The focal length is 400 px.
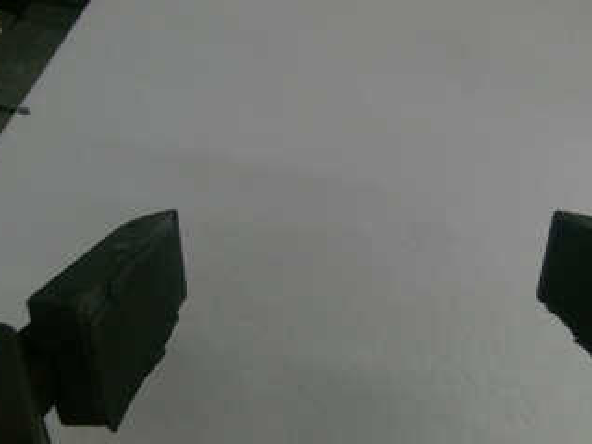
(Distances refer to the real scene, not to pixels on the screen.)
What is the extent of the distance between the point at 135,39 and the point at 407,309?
0.221 meters

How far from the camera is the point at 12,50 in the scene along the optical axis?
1297 millimetres

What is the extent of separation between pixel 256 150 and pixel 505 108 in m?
0.179

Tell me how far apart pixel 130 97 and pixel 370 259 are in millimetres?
154

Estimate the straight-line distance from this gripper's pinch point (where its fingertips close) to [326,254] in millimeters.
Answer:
75

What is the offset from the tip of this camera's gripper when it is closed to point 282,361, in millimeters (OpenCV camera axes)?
(-22, 52, 44)

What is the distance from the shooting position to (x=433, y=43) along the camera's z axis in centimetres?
30.1

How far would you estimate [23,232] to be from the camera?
6.65 inches

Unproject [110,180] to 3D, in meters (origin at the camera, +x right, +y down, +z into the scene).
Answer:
(-0.085, -0.019, 0.189)

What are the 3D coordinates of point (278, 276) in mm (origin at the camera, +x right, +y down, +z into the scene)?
(-7, 24, 175)

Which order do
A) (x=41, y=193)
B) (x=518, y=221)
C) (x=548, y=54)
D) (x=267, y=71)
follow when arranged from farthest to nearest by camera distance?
(x=548, y=54)
(x=267, y=71)
(x=518, y=221)
(x=41, y=193)

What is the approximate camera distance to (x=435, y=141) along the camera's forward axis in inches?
9.40

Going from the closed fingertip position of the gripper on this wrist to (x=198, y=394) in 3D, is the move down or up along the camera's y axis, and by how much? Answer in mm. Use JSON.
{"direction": "down", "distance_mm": 59}

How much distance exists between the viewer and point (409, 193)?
0.699ft

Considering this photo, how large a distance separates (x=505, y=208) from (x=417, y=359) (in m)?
0.108

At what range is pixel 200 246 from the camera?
0.178 m

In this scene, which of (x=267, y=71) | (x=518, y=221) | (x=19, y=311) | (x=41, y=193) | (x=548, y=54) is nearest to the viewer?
(x=19, y=311)

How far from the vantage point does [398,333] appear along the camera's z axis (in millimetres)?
168

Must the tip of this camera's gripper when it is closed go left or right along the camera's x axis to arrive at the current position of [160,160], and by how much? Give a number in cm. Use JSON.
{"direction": "left", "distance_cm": 8.3}

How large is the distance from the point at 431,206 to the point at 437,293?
5.1cm

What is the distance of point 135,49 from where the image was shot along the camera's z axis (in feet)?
0.800

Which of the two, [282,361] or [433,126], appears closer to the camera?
[282,361]

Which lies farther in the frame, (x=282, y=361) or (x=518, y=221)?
(x=518, y=221)

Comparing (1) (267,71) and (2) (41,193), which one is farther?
(1) (267,71)

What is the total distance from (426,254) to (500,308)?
4.1cm

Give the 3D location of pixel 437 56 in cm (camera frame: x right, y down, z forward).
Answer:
(10.6, -12.3, 29.2)

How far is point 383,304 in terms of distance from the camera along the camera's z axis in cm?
17.5
